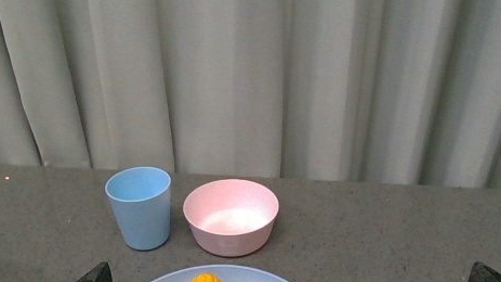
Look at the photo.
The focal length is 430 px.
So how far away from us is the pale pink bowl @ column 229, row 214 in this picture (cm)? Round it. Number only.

59

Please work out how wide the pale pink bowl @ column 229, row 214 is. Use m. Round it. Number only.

0.11

